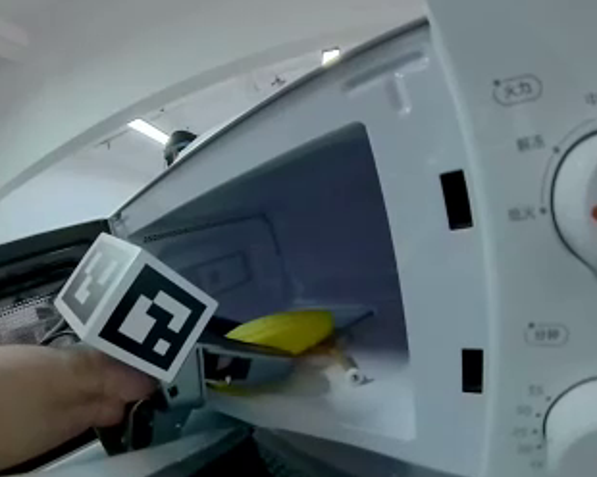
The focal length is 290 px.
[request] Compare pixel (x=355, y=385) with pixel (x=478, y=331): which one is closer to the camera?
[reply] Pixel (x=478, y=331).
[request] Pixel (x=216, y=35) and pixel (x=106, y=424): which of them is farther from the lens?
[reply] Pixel (x=216, y=35).
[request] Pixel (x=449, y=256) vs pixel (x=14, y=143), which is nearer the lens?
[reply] Pixel (x=449, y=256).
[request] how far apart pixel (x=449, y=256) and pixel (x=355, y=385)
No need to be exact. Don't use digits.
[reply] Sixteen centimetres.
